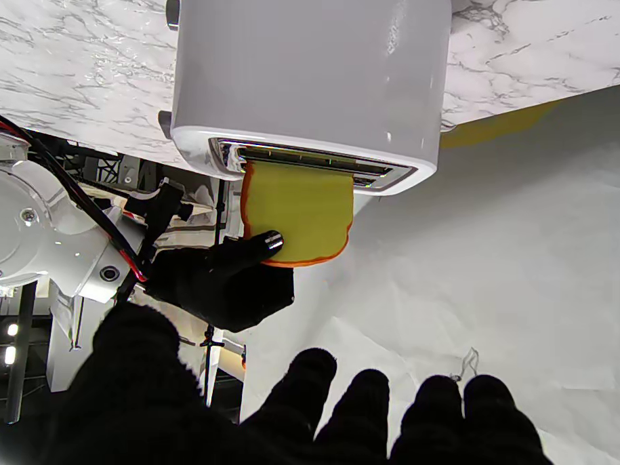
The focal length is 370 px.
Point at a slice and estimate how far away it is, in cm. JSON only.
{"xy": [299, 214], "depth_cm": 34.3}
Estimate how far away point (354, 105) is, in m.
0.278
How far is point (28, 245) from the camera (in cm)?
24.9
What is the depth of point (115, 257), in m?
0.290
